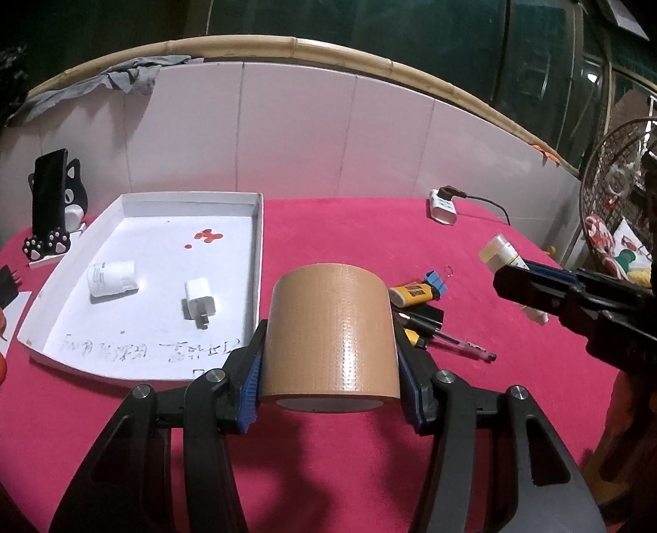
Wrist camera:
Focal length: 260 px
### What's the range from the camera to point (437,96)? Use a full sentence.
The z-distance from the camera to point (437,96) is 48.7 centimeters.

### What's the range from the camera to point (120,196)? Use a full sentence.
The z-distance from the camera to point (120,196) is 31.6 centimeters.

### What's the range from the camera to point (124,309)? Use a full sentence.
The z-distance from the camera to point (124,309) is 20.9 centimeters.

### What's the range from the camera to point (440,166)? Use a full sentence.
The z-distance from the camera to point (440,166) is 55.9 centimeters.

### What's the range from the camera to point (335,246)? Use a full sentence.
The z-distance from the camera to point (335,246) is 36.7 centimeters.

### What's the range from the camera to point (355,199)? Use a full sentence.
The z-distance from the camera to point (355,199) is 51.2 centimeters.

